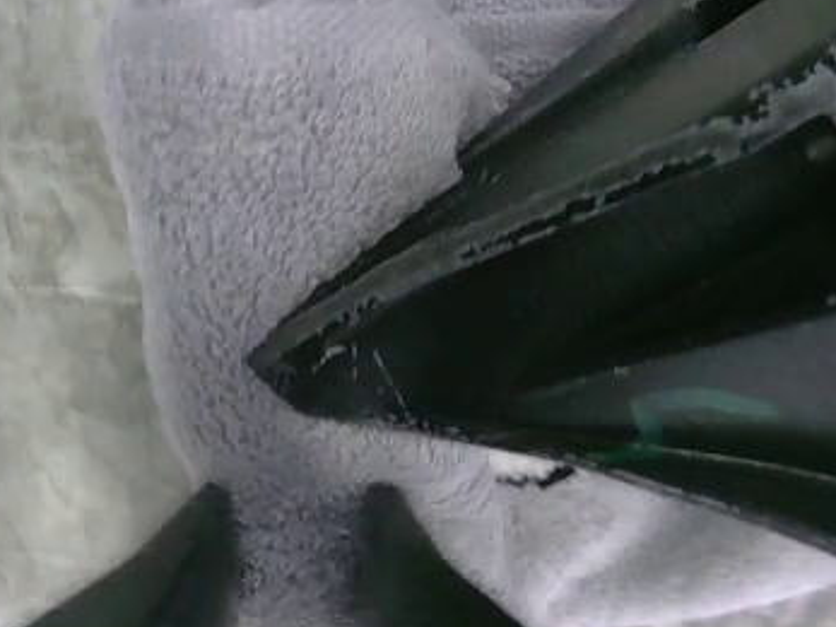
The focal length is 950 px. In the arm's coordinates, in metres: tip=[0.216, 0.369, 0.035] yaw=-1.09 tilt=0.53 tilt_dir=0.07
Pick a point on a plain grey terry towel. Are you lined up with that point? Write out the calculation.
Plain grey terry towel: at (297, 95)
Going straight down, the gripper lands at: (301, 498)
Offset right in the picture ≈ -0.002 m
Offset up in the picture ≈ 0.062 m
Picture right, in the arm's axes = (cos(yaw), sin(yaw)) = (cos(-1.09), sin(-1.09)) = (0.462, -0.887)
Picture up, in the arm's axes = (-sin(yaw), cos(yaw)) = (0.887, 0.462)
Move = offset right × picture right + offset up × picture up = -0.002 × (0.462, -0.887) + 0.062 × (0.887, 0.462) = (0.054, 0.030) m
Target = tip + move = (0.216, 0.369) + (0.054, 0.030) = (0.270, 0.399) m
Distance to move = √(0.054² + 0.030²) = 0.062 m
Lined up (within 0.02 m)? 0.062 ≥ 0.02, so no
